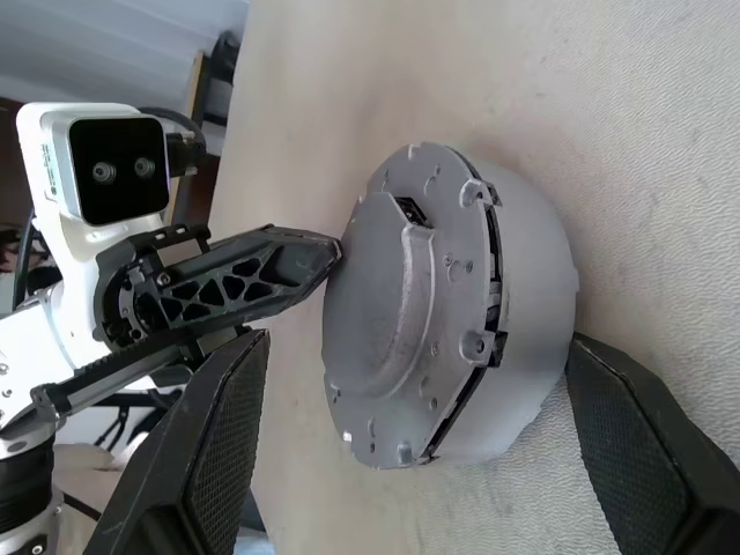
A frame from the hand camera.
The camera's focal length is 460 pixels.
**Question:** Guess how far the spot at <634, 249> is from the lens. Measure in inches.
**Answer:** That's 3.8 inches.

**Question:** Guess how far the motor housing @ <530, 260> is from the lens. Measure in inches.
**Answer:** That's 3.7 inches.

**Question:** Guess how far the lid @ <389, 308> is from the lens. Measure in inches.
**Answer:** That's 4.4 inches.

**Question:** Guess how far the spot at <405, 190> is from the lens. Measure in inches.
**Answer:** That's 5.0 inches.

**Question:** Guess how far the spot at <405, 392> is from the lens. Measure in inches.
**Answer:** That's 4.2 inches.

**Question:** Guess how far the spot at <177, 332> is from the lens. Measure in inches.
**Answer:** That's 6.1 inches.

